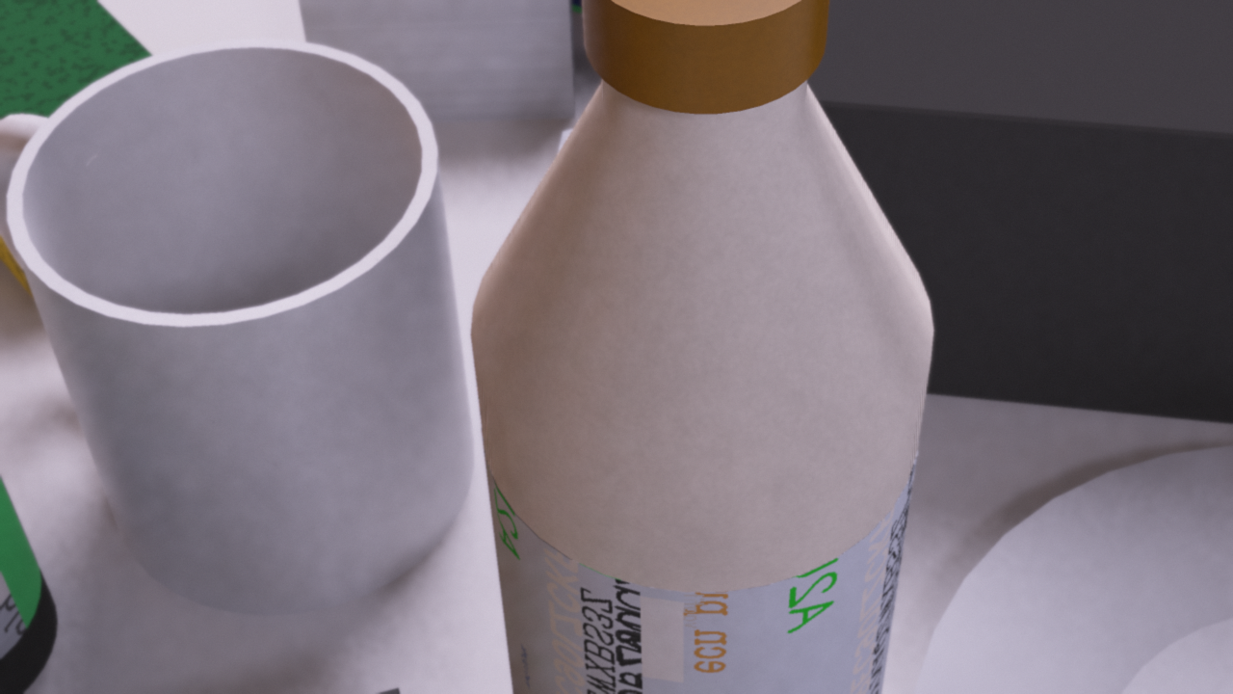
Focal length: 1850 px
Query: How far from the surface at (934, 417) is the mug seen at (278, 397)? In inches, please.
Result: 6.5
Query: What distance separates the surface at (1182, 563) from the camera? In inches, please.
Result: 15.8
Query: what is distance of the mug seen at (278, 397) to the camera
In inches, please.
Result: 14.1
